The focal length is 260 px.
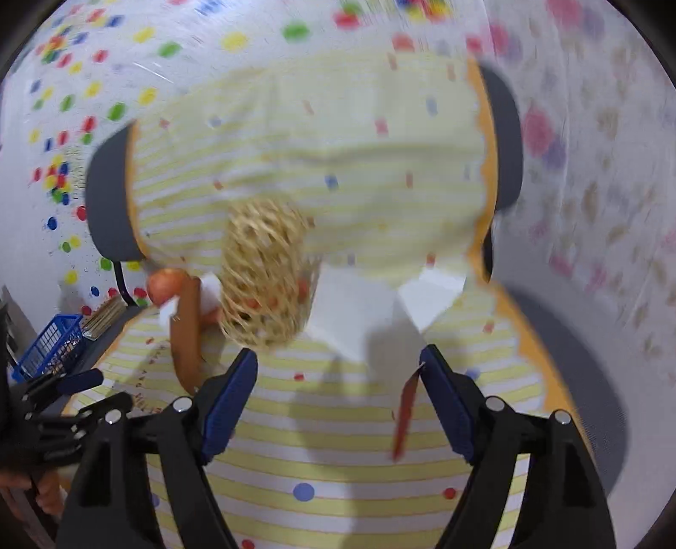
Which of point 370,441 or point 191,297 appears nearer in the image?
point 370,441

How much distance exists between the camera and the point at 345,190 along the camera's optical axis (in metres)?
0.324

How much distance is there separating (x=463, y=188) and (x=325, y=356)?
271 mm

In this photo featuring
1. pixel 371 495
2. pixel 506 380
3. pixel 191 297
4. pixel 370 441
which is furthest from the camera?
pixel 191 297

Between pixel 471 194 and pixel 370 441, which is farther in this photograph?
pixel 471 194

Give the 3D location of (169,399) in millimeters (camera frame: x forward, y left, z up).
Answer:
(194, 163, -119)

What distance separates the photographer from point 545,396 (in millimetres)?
158

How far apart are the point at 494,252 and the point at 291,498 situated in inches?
15.83

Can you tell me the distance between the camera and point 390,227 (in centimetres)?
34.9

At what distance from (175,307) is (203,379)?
0.421 feet

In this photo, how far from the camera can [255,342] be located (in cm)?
24.3

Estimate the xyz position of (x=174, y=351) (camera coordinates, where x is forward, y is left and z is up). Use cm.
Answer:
(23.6, 17.7, -8.2)

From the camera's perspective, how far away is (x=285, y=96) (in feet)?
0.935

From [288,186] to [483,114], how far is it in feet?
0.928

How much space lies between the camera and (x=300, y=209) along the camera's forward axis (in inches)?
13.16

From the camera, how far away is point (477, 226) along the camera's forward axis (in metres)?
0.336

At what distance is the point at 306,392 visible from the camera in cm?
21.1
